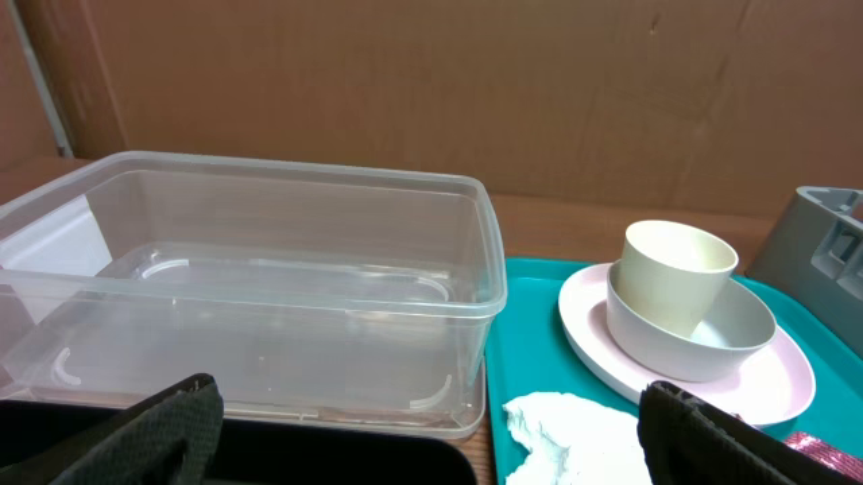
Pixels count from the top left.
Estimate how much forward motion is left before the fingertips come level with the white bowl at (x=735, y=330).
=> Approximately 8.1 in.
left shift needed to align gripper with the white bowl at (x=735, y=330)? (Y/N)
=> N.
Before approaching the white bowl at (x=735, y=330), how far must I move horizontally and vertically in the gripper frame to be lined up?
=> Right 9.3 in / down 5.5 in.
